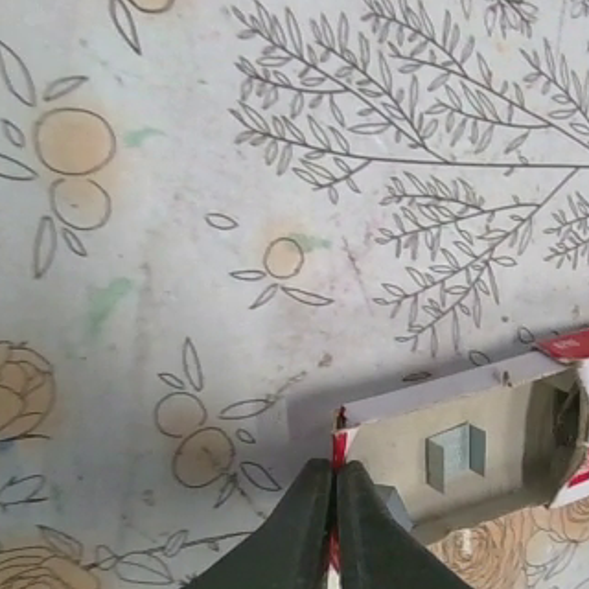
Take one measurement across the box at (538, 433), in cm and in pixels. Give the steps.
Actual span ≈ 3.9 cm
Edges: (514, 357), (561, 503)
Span in the image = √((561 - 514)² + (503 - 357)²) = 153 px
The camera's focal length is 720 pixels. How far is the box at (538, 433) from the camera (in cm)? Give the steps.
Distance from the camera = focal length · actual span / span in the image = 720 · 3.9 / 153 = 18.4 cm
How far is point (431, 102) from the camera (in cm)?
15.3
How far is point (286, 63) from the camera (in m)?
0.135
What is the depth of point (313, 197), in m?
0.143
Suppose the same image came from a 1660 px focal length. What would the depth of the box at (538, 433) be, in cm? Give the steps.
Distance from the camera = focal length · actual span / span in the image = 1660 · 3.9 / 153 = 42.3 cm
